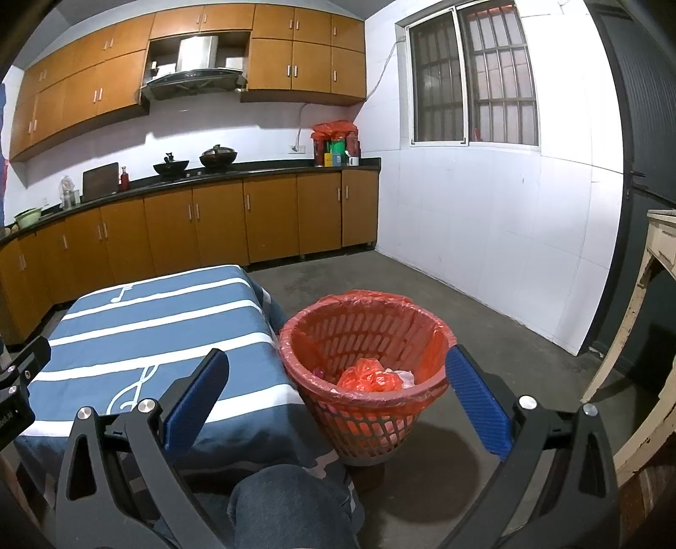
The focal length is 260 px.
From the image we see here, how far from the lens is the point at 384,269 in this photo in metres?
2.015

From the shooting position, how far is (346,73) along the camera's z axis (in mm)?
1861

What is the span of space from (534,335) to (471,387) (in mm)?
1473

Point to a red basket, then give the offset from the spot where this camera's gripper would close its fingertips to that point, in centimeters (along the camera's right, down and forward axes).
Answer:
(368, 338), offset (6.3, 9.8, 41.2)

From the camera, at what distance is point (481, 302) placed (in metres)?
1.470

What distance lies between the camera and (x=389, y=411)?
0.925 feet

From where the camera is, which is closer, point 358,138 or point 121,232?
point 121,232

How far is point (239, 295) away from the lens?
0.535m

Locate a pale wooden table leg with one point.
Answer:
(629, 321)

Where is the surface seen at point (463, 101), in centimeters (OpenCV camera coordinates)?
(83.9, -115.8, 130.9)

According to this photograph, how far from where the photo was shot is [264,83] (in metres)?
1.621

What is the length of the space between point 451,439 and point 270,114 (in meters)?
2.661

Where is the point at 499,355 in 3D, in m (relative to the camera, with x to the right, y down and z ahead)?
(0.753, 0.378, 1.005)

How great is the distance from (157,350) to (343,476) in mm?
391

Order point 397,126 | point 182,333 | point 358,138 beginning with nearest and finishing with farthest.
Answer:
point 182,333 → point 397,126 → point 358,138

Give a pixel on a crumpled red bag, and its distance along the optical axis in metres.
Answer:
[370,380], 0.444 metres

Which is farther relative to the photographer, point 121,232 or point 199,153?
point 199,153

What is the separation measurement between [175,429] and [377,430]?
349 millimetres

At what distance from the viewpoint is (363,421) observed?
31.9cm

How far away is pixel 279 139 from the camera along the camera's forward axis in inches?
85.95
